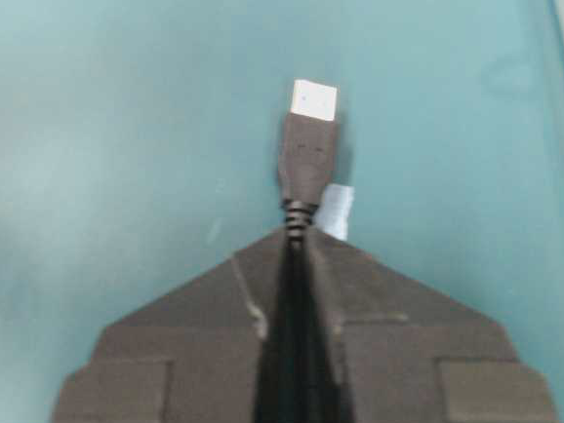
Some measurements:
* **the plug seen at [308, 144] camera distance:** 16.6 centimeters
* **point [423, 201] camera distance:** 15.7 centimeters
* **point [440, 302] camera distance:** 9.1 centimeters
